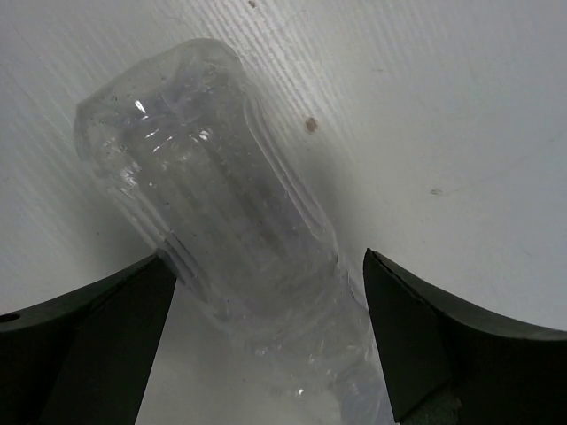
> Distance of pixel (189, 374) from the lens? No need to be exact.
about 20 cm
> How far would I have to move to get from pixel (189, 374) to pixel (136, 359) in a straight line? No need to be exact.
about 10 cm
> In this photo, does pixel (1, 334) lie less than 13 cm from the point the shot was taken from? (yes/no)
yes
